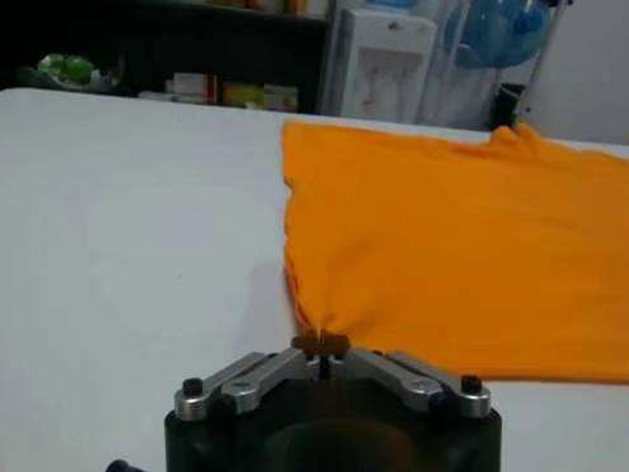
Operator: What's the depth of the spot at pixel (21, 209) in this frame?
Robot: 34.5 cm.
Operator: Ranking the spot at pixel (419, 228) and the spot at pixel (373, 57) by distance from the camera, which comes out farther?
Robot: The spot at pixel (373, 57).
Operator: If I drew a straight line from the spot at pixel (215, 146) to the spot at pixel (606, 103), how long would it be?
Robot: 223.9 cm.
